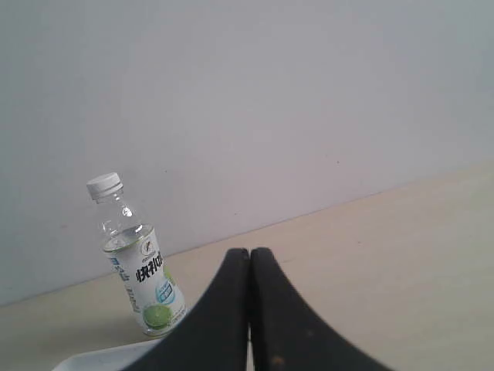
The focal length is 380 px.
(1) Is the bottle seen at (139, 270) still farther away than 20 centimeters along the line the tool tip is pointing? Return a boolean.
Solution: true
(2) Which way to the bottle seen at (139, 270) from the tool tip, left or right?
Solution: The answer is left.
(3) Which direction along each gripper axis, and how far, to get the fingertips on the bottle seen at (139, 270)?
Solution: Shift 12.9 centimeters left, 20.4 centimeters down and 29.8 centimeters forward.
